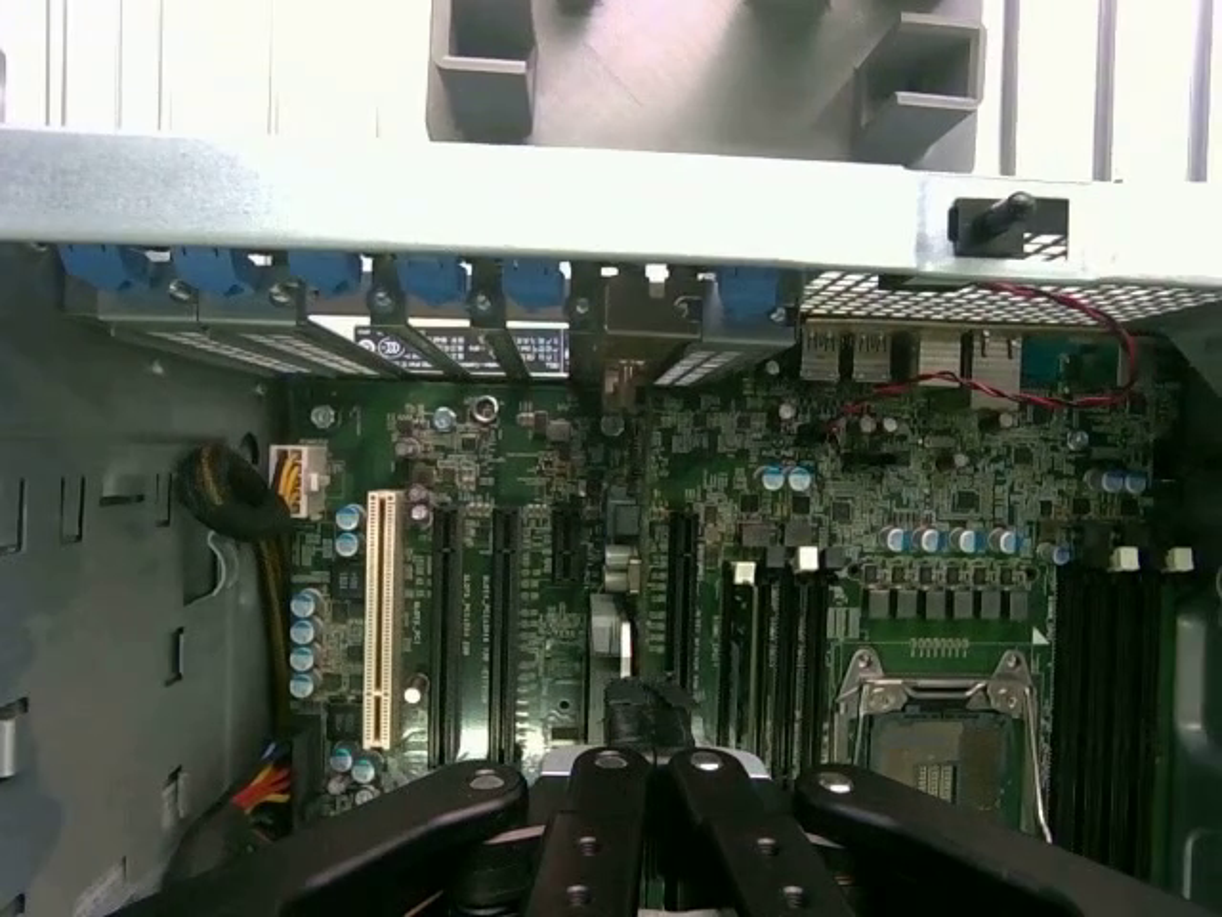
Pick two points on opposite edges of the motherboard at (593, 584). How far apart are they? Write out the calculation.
Real size ≈ 27.4 cm
Edges: (293, 577), (1057, 597)
Size in the image = √((1057 - 293)² + (597 - 577)²) = 764 px
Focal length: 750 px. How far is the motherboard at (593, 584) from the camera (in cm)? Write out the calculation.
Distance = focal length · real size / size in the image = 750 · 27.4 / 764 = 26.9 cm
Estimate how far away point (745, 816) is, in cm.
9.2
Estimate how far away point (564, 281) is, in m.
0.148
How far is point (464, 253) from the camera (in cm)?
11.4
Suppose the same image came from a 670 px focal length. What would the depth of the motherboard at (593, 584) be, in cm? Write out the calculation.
Distance = focal length · real size / size in the image = 670 · 27.4 / 764 = 24.0 cm
